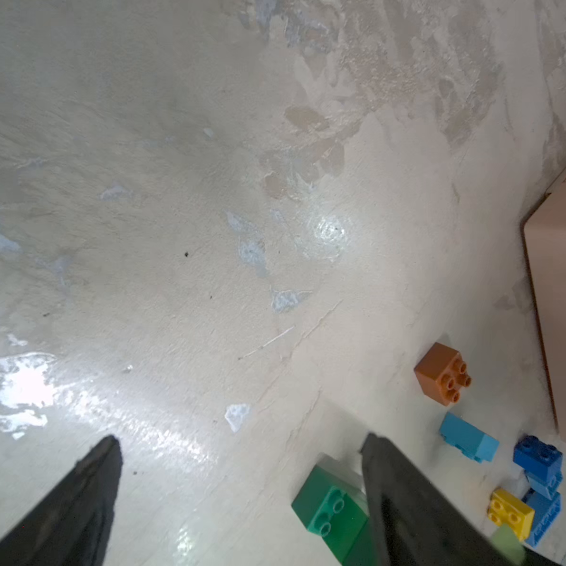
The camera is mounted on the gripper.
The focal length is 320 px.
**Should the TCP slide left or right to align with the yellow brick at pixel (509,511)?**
The answer is right.

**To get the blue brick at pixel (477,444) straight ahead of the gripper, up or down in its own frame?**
It's down.

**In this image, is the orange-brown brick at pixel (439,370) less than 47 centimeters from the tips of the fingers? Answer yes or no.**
Yes.

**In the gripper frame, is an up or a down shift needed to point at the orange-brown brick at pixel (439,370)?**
You'd move down.

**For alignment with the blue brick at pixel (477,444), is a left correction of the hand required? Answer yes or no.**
No.

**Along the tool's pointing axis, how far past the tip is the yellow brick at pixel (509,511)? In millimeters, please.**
Something like 133 millimeters.

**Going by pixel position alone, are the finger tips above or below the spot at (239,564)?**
The finger tips appear above the spot at (239,564) in the image.

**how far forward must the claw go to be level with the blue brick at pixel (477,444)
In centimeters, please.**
11.0 centimeters forward.

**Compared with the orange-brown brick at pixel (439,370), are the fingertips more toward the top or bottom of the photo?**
The fingertips are closer to the bottom edge than the orange-brown brick at pixel (439,370).

